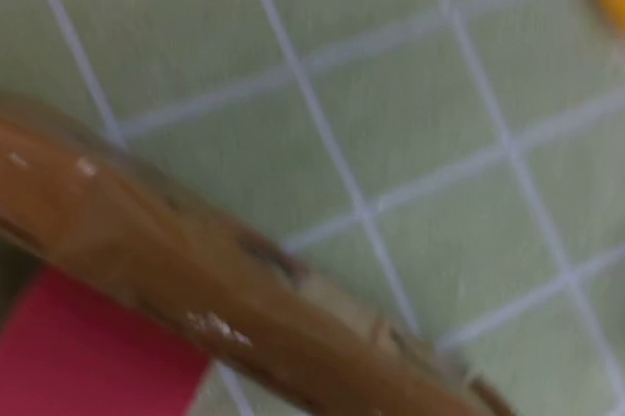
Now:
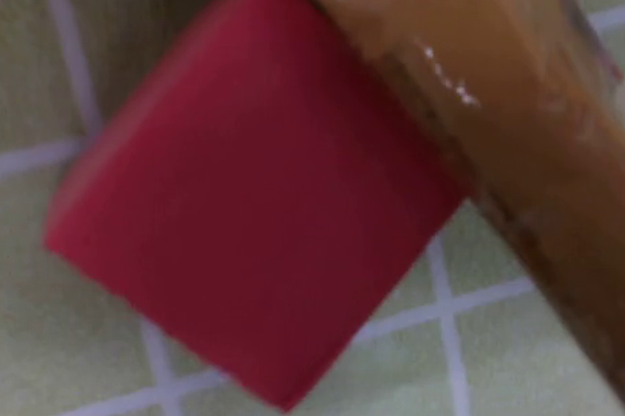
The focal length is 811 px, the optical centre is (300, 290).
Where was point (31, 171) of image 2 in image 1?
out of view
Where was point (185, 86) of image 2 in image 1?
[1, 330]
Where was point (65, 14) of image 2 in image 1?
out of view
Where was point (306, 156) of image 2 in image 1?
[87, 353]
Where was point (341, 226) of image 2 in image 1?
[122, 391]
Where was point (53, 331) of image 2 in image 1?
out of view
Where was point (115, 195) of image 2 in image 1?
out of view
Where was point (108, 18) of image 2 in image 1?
out of view
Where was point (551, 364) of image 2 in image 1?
out of view
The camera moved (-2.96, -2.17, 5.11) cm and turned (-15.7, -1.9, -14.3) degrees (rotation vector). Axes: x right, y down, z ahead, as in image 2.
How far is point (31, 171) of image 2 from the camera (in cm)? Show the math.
In image 1: out of view, so can't triangulate
Estimated depth ≈ 11.6 cm
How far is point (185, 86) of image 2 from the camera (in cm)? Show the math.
In image 1: (1, 330)
Lens distortion: small
Corrected for the turn = (1, 330) rotated by (15.7, 1.9, 14.3) degrees = (48, 33)
Parallax in x = 48 − 185 = -137 px
Pixels from centre = 48 − 300 = -252 px
Depth = (focal length × move right − pixels from centre × move ahead) ÷ parallax = (811 × (-2.96) − (-252) × 5.11) ÷ (-137) = (-2400.56 − (-1287.72)) ÷ (-137) = -1112.84 ÷ (-137) = 8.1 cm
